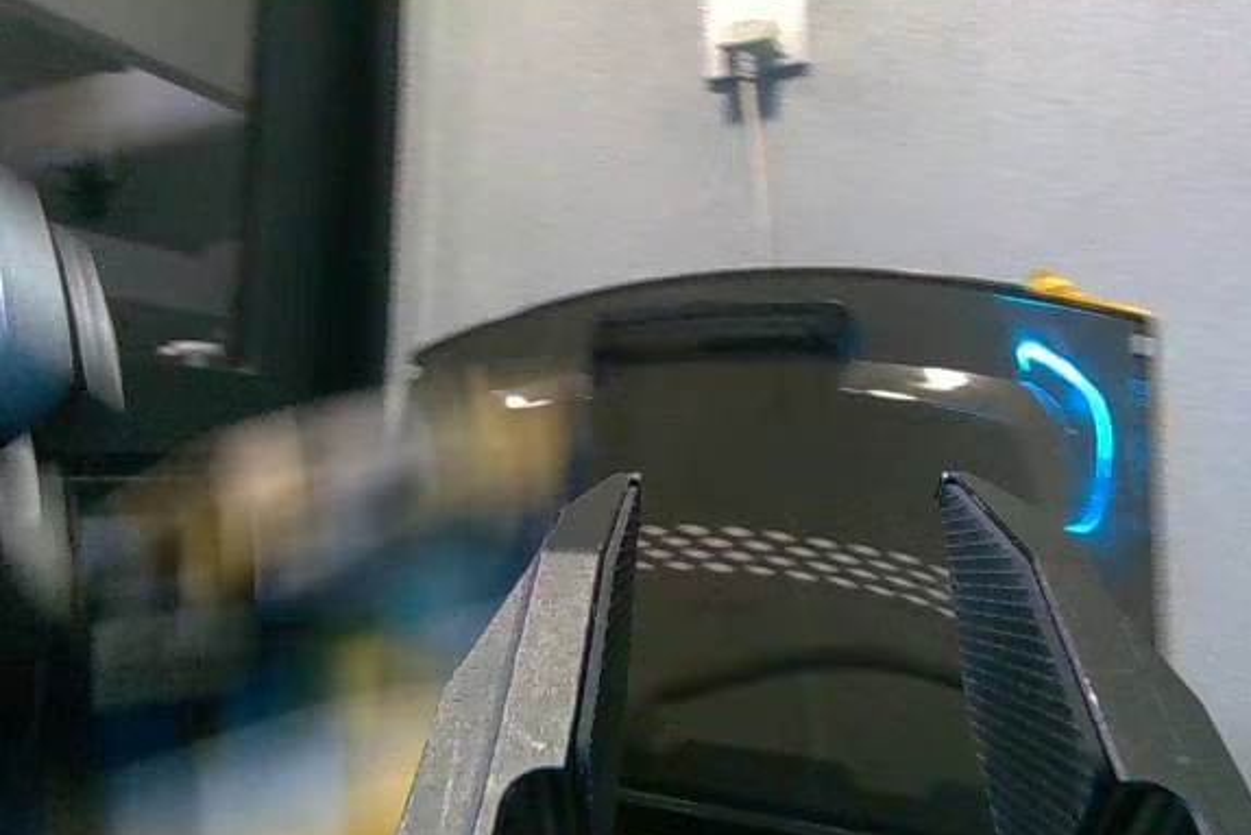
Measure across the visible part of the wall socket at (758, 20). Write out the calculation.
Actual size ≈ 8.0 cm
Edges: (705, 20), (807, 20)
Size in pixels = 807 - 705 = 102 px
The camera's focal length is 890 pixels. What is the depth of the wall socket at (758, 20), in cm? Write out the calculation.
Depth = focal length × actual size / size in pixels = 890 × 8.0 / 102 = 69.8 cm
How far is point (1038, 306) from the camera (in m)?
0.401
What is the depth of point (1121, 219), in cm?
55.5
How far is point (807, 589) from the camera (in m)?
0.433
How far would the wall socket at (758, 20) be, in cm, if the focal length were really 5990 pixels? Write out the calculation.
Depth = focal length × actual size / size in pixels = 5990 × 8.0 / 102 = 469.8 cm
